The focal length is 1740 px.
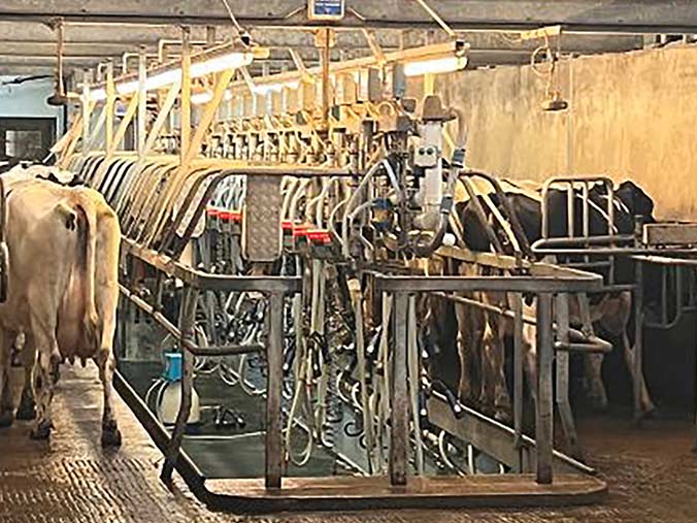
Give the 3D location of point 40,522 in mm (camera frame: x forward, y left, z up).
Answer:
(6459, 1143, -969)

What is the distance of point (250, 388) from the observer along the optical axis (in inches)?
484

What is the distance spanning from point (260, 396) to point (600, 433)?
3667 millimetres

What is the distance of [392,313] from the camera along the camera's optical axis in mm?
6966

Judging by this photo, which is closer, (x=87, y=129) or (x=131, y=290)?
(x=131, y=290)

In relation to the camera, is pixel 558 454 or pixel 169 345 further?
pixel 169 345

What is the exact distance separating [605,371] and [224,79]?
268cm

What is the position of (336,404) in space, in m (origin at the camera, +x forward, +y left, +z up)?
(10.90, 0.07, -0.90)

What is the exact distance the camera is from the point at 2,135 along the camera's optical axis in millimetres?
25055

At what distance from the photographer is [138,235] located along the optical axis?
10705mm

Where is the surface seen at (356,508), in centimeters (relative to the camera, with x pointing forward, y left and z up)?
(659, -3, -93)

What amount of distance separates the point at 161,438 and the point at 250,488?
5.52 feet

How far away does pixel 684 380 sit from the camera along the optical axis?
393 inches

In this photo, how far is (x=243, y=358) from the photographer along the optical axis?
12.6m

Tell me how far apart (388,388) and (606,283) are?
2196 mm

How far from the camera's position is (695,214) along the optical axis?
387 inches

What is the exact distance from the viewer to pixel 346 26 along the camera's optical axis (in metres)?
8.74

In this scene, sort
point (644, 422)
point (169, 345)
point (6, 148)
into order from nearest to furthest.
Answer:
1. point (644, 422)
2. point (169, 345)
3. point (6, 148)

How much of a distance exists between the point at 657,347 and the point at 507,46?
2988 mm

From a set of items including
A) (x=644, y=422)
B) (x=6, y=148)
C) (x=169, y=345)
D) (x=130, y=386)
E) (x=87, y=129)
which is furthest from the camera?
(x=6, y=148)

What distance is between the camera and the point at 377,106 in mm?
8516

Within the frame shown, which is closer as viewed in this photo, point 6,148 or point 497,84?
point 497,84

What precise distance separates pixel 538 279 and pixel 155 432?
8.65 ft
